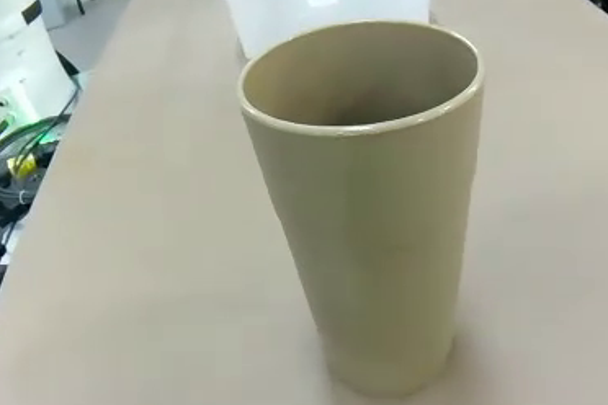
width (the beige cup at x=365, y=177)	3 inches
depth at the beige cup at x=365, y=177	7 inches
